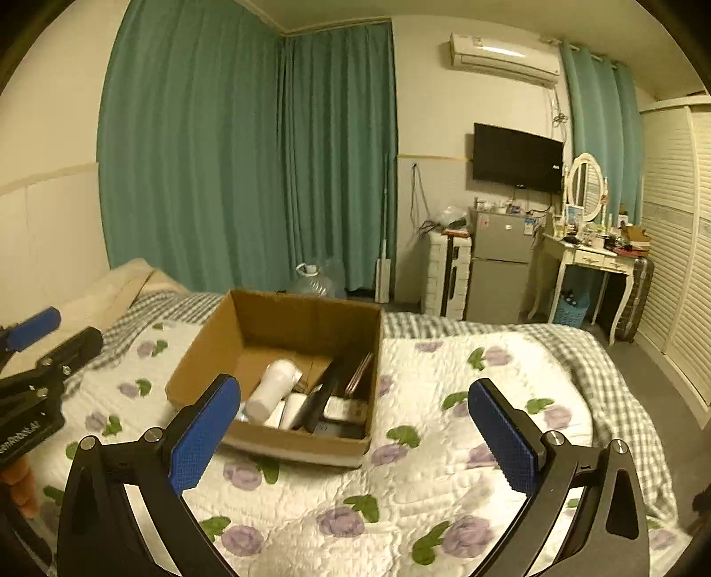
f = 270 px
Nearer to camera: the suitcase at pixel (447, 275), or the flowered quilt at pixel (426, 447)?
flowered quilt
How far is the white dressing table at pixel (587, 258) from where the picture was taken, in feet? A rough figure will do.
4
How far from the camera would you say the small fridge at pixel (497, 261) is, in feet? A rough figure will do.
5
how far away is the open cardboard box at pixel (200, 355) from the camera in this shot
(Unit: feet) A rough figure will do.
1
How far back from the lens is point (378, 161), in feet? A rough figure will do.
6
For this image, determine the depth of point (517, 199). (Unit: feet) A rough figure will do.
6
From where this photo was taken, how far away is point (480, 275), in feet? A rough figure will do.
5
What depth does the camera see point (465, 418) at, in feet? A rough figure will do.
1
